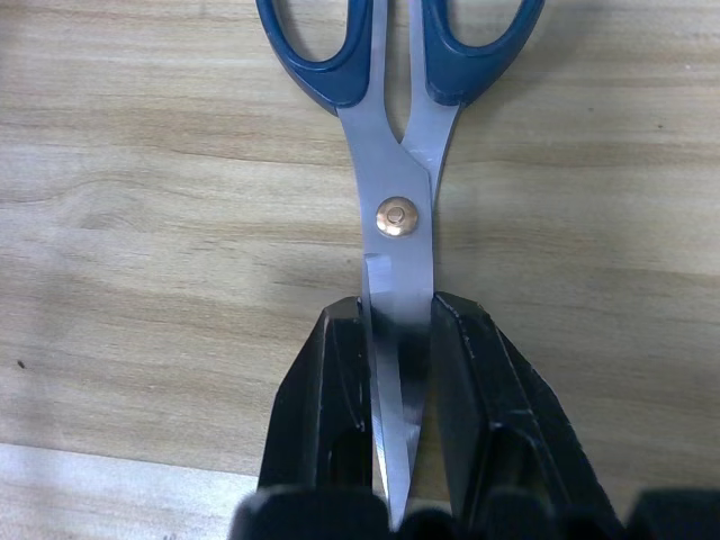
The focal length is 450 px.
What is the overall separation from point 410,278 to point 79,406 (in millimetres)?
96

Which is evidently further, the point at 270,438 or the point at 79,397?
the point at 79,397

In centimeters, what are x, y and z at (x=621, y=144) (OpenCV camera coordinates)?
(6.9, -3.4, 11.5)

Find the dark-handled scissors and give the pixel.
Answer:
[399, 169]

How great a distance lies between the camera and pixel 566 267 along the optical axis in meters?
0.11

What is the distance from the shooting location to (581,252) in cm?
11.1

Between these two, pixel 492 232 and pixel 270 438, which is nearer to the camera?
pixel 270 438

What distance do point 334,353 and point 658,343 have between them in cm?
8.2

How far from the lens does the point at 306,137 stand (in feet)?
0.41

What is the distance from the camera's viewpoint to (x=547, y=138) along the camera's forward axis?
11.7cm

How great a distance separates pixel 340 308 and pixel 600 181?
76mm

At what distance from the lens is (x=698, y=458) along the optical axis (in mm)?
100

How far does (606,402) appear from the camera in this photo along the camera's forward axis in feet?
0.34

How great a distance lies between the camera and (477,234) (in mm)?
114

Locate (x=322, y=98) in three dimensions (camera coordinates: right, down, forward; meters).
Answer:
(-0.010, -0.045, 0.113)

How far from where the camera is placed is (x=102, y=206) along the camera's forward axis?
0.417ft

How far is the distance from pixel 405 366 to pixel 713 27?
123 mm
